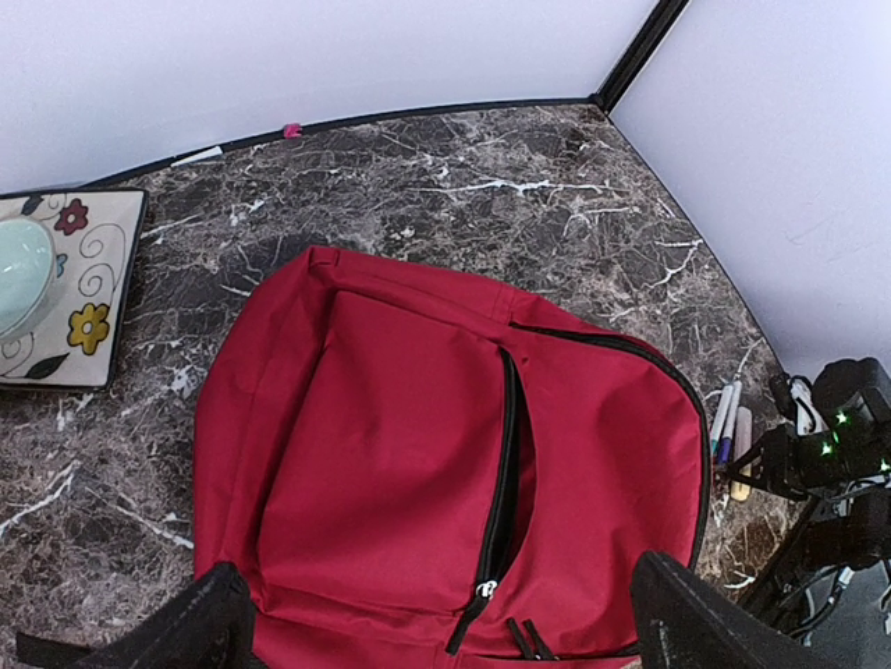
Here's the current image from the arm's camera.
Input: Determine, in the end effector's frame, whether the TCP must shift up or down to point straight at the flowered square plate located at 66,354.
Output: For pointing at the flowered square plate located at 66,354, the required vertical shift in the gripper's own frame is down.
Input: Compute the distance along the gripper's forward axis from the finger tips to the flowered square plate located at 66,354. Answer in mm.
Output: The flowered square plate located at 66,354 is 224 mm ahead.
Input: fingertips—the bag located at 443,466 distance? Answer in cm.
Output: Something like 23.3 cm.
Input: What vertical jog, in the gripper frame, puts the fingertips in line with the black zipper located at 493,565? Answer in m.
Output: The up/down offset of the black zipper located at 493,565 from the tool axis, in the gripper's frame, is 0.176 m down.
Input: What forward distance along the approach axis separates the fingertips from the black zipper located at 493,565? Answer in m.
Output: About 0.148 m.
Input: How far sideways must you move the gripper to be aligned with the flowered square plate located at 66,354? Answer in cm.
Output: About 31.5 cm to the left.
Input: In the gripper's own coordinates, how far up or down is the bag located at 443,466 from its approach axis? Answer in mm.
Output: In gripper coordinates, the vertical correction needed to align with the bag located at 443,466 is 126 mm down.
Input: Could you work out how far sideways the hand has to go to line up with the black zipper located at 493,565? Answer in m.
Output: For the black zipper located at 493,565: 0.038 m to the right.
